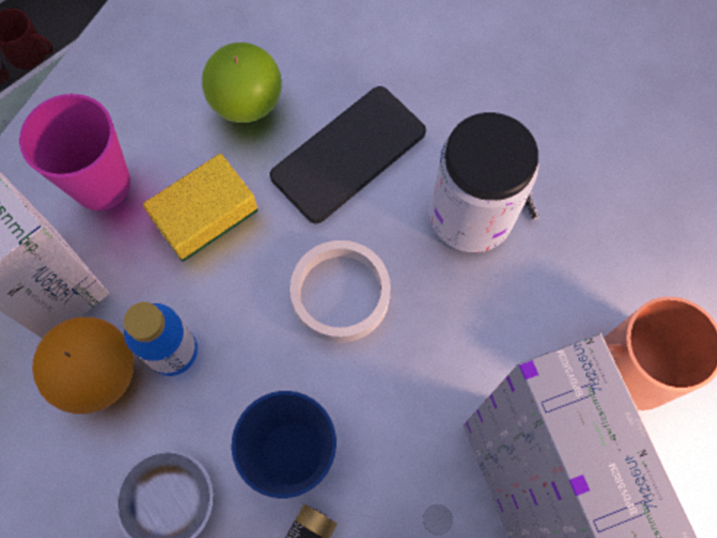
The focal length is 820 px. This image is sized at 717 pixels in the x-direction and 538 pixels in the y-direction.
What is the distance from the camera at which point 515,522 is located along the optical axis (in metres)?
0.653

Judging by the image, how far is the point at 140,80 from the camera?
0.845 meters

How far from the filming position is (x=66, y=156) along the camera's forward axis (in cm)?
78.1

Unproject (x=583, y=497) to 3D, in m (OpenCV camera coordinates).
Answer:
(0.125, 0.127, 0.457)

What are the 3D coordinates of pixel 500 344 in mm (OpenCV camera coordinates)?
(131, 70, 758)

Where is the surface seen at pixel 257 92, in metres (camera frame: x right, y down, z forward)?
(-0.097, -0.168, 0.773)

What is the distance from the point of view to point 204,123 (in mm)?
830

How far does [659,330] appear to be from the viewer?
74.3cm

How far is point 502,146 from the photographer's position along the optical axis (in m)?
0.670

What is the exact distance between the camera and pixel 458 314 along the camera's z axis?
2.516ft

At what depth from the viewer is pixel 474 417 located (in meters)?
0.671

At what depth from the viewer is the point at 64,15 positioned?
182.8cm
